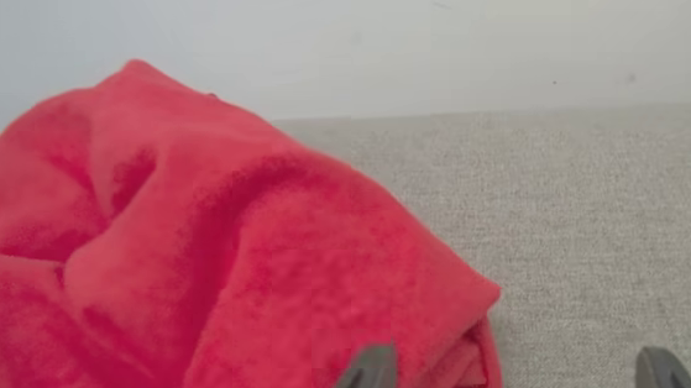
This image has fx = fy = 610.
Q: Which one is closer up, point column 648, row 140 or point column 647, row 328? Use a full sentence.
A: Comparing how far point column 648, row 140 and point column 647, row 328 are from the camera, the nearer is point column 647, row 328.
Q: Taking point column 141, row 277 as the closer one, how much farther is point column 607, row 150? Use a full sentence.
A: The additional distance from the camera to point column 607, row 150, beyond point column 141, row 277, is 6.0 inches.
Q: From the camera's point of view, which is nearer: point column 427, row 256 or point column 71, row 200? Use a full sentence.
A: Comparing how far point column 427, row 256 and point column 71, row 200 are from the camera, the nearer is point column 427, row 256.
Q: How far does point column 50, row 213 sit from point column 71, row 200? Use a full sentence.
A: The 3D distance between point column 71, row 200 and point column 50, row 213 comes to 0.2 inches.
Q: Let me know the depth of point column 50, row 213. Use a full sentence.
A: In camera coordinates, point column 50, row 213 has a depth of 7.1 inches.
